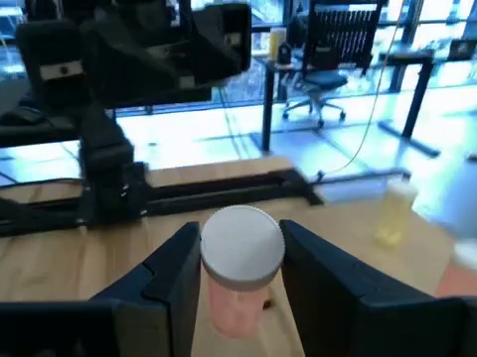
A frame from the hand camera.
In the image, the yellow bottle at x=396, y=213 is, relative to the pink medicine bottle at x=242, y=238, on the right.
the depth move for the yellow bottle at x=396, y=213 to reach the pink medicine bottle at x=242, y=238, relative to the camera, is closer
